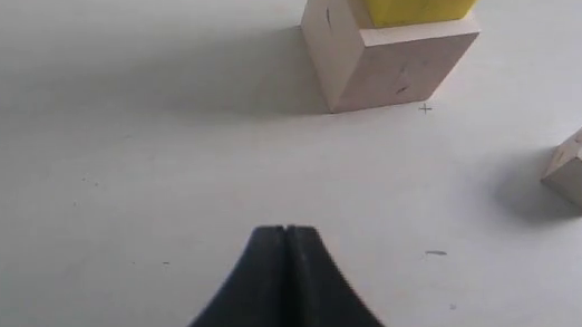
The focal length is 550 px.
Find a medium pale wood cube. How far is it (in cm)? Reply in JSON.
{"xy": [369, 67], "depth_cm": 33.7}
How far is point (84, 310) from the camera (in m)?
0.287
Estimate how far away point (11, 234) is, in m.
0.299
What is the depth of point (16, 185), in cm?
31.3
